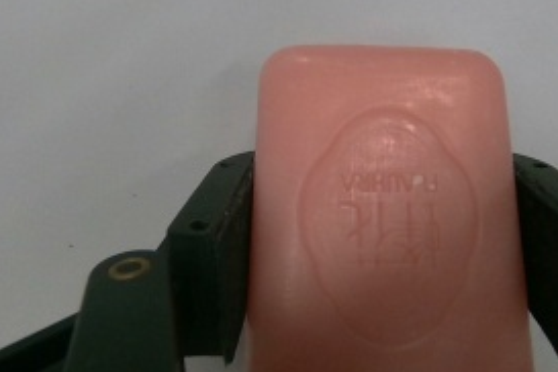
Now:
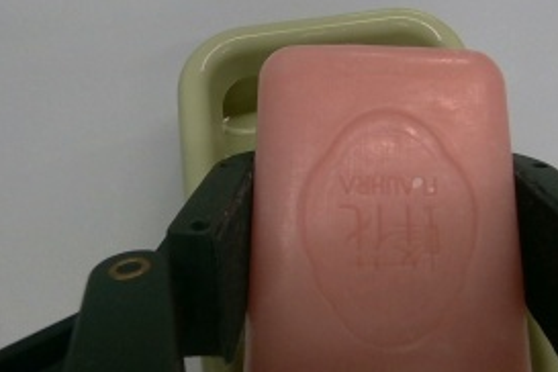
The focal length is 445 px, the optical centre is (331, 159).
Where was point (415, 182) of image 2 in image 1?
moved
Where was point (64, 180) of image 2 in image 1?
out of view
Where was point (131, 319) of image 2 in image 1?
on the gripper
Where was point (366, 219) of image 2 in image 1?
moved
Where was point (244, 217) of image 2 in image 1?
on the gripper
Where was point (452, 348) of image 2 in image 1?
moved
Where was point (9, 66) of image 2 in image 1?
out of view
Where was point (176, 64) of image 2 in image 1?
out of view
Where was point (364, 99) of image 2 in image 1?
moved
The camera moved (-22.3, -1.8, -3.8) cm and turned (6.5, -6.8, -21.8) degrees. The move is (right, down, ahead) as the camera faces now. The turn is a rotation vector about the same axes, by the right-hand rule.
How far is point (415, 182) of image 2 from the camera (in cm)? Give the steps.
Same point in image 1: it moved, so can't triangulate
Estimated depth ≈ 8.0 cm
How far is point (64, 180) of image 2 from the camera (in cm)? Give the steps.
Same point in image 1: out of view, so can't triangulate
Estimated depth ≈ 14.2 cm
